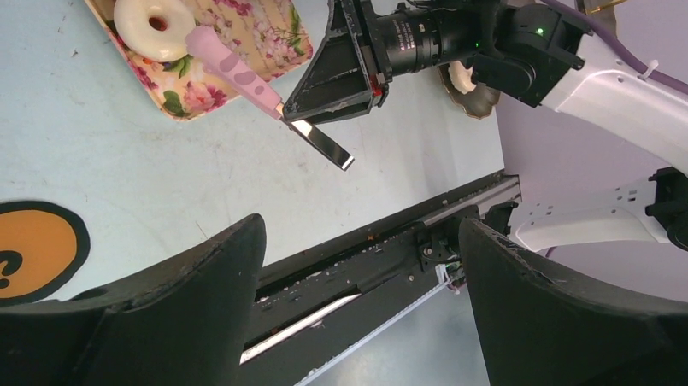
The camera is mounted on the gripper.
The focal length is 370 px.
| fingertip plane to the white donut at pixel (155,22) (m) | 0.254 |
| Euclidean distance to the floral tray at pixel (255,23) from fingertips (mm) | 378 |
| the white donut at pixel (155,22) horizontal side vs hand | left |
